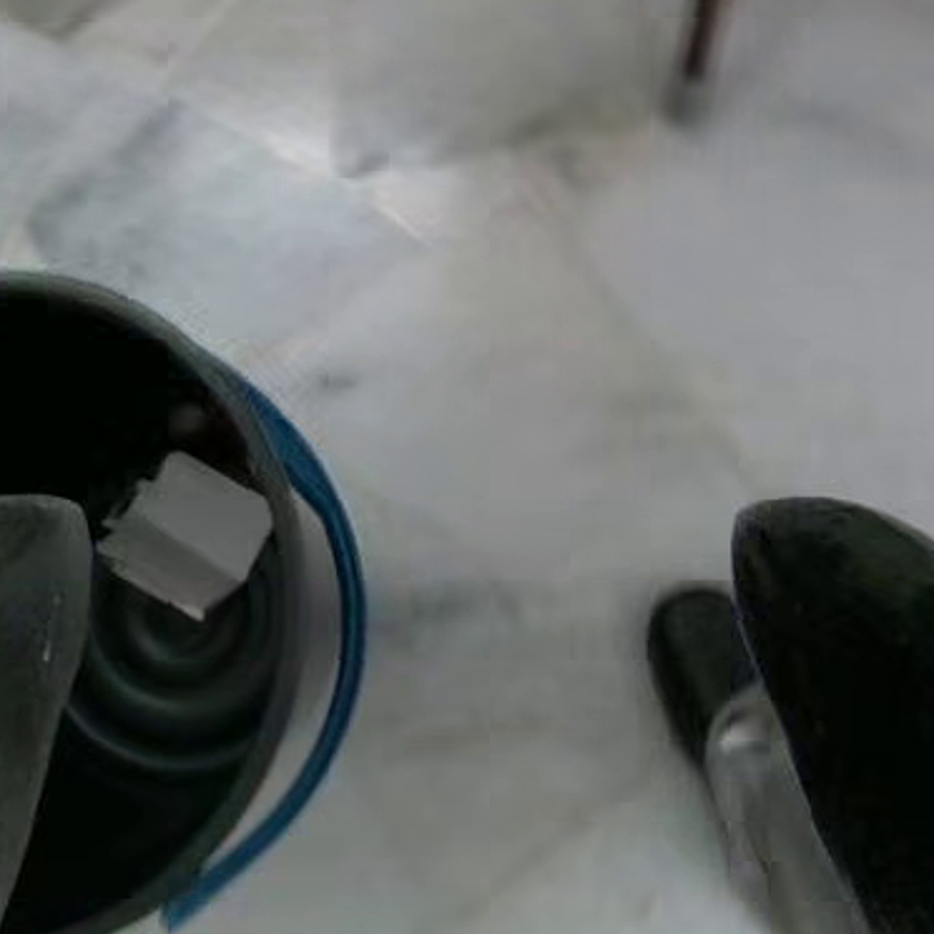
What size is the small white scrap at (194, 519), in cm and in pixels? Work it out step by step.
Actual size ≈ 9.4 cm
Endpoints: (153, 596), (219, 475)
Apparent size = √((219 - 153)² + (596 - 475)²) = 138 px
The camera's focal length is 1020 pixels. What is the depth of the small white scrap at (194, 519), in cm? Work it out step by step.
Distance = focal length · actual size / apparent size = 1020 · 9.4 / 138 = 69.5 cm
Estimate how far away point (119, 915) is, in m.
0.425
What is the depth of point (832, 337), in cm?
66.6
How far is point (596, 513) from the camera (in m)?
0.675
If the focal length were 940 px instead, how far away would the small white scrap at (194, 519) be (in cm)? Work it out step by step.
Distance = focal length · actual size / apparent size = 940 · 9.4 / 138 = 64.0 cm
